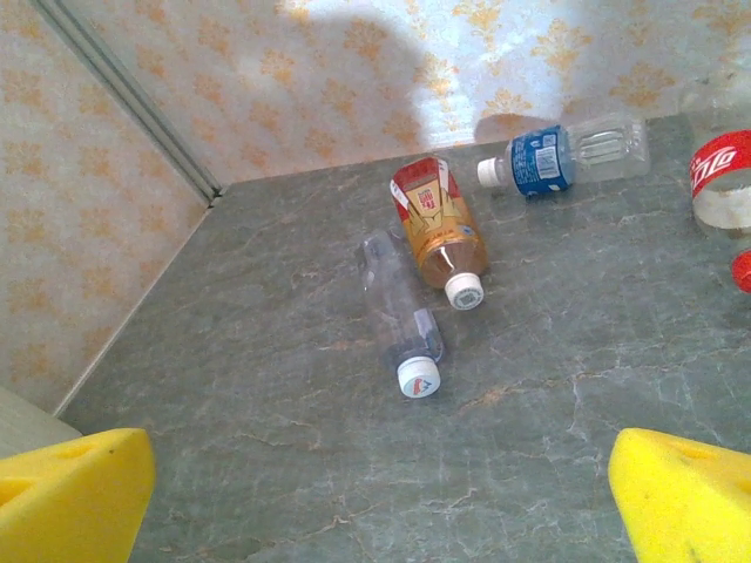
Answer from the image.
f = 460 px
Q: After a horizontal flip of the image, would the red label located at (435,223) sit on the left side of the blue-labelled bottle located at (563,153)?
A: no
Q: For the red label located at (435,223) to stay on its side of the gripper but get farther away, must it move right or left in the camera's view?
A: right
Q: Assuming grippers parked at each side edge of the image and the closer one picks things up, will the left gripper pick up the red-labelled bottle located at (722,175)?
A: no
Q: If the blue-labelled bottle located at (563,153) slides right in the image, does the sideways gap between it and the red-labelled bottle located at (722,175) get smaller?
A: yes
